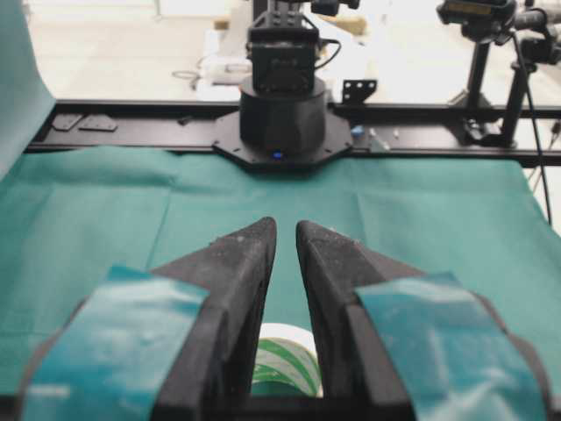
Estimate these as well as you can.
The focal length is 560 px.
* **the tape at (285, 364)/the spot at (80, 38) farther from lens:** the spot at (80, 38)
* **the spot at (187, 23) camera range:** 3.5 meters
* **estimated depth of the spot at (211, 57):** 2.5 meters
* **the spot at (170, 195) camera range:** 0.7 meters
* **Euclidean distance the tape at (285, 364) to the spot at (170, 195):** 0.3 meters
* **further back: the spot at (482, 231) or the spot at (439, 86):** the spot at (439, 86)
